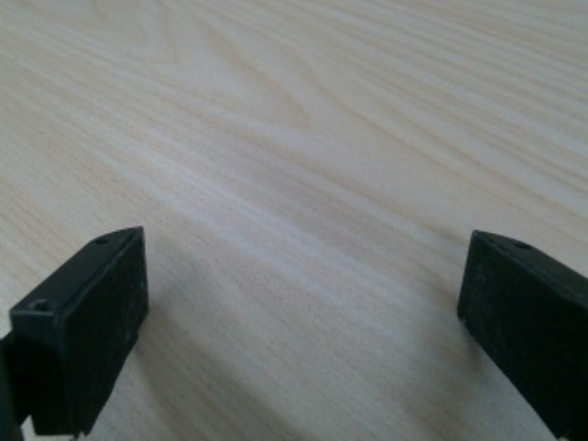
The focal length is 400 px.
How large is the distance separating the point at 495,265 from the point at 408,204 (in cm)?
4.1

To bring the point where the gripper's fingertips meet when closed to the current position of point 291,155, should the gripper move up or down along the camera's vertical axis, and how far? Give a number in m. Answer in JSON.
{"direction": "up", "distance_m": 0.029}

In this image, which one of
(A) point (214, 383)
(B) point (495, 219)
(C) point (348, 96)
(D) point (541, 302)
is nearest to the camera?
(D) point (541, 302)

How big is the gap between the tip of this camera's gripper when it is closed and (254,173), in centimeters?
2.8

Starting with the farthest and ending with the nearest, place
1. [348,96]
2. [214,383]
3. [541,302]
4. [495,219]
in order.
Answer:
[348,96] > [495,219] > [214,383] > [541,302]

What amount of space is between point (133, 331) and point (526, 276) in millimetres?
80

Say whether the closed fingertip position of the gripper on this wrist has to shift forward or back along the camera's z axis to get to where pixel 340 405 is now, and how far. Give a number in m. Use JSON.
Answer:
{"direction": "back", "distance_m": 0.020}

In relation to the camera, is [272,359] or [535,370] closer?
[535,370]

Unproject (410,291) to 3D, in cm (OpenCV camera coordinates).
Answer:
(3.0, 1.9, 10.7)

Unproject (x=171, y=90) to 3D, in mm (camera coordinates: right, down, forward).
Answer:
(-43, -45, 136)

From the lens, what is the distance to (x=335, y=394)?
94 millimetres

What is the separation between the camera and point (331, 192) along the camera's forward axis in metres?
0.12

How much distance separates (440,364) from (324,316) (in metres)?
0.03

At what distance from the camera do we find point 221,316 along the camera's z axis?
0.329ft

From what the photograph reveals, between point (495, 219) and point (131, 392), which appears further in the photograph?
point (495, 219)

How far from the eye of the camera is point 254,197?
4.64 inches

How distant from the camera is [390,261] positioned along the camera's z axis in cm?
11.1

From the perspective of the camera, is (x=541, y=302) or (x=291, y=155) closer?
(x=541, y=302)

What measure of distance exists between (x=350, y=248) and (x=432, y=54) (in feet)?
0.29

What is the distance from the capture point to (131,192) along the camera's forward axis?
0.380 ft

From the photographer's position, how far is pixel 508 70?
151mm

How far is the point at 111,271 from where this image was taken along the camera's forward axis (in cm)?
6.9

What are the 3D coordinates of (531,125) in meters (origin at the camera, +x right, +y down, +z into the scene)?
(0.079, -0.032, 0.138)

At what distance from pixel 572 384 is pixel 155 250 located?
0.09 meters

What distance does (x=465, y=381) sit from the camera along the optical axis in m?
0.10

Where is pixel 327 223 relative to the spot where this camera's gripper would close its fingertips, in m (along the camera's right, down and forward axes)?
(0.009, -0.008, 0.003)

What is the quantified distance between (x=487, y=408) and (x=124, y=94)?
14.1 centimetres
